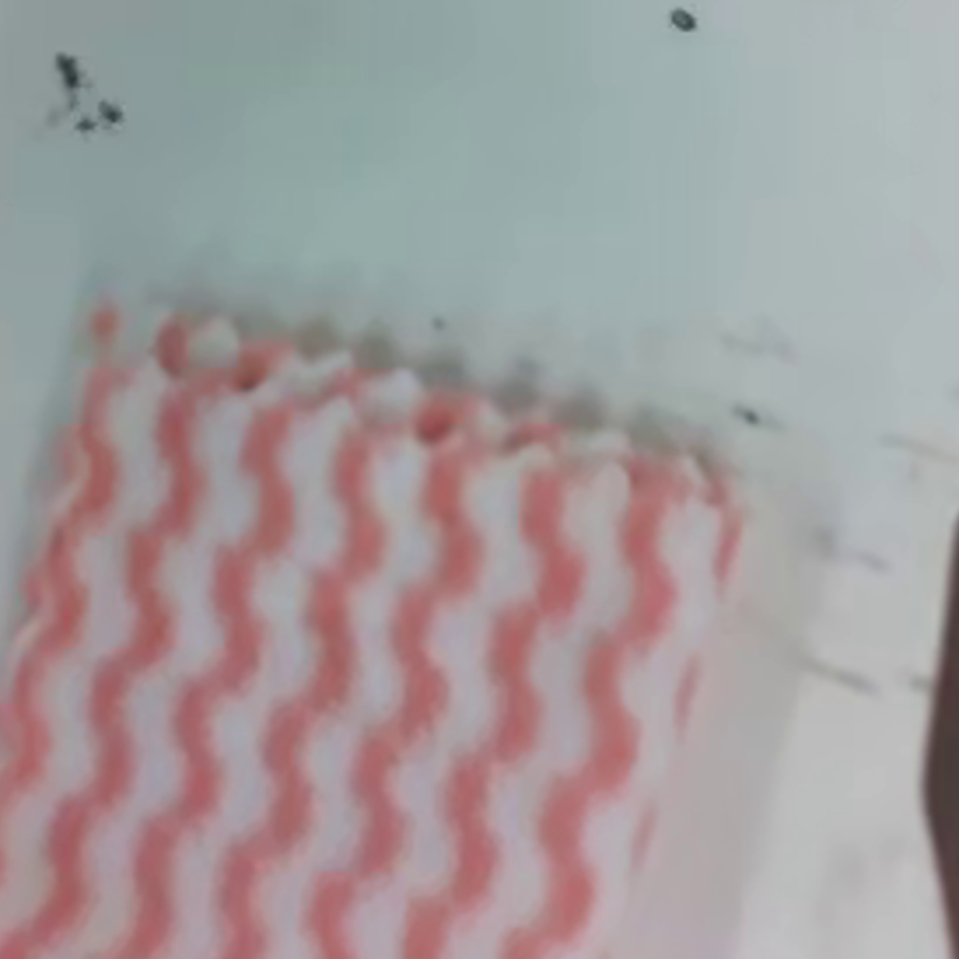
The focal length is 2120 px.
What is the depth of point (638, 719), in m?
0.312
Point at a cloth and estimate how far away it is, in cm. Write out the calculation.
Pixel: (351, 677)
Opposite edges: (22, 632), (650, 816)
Size in the image = √((650 − 22)² + (816 − 632)²) = 654 px
Actual size ≈ 9.8 cm
Depth = focal length × actual size / size in the image = 2120 × 9.8 / 654 = 31.8 cm
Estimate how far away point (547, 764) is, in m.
0.313
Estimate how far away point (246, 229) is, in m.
0.333
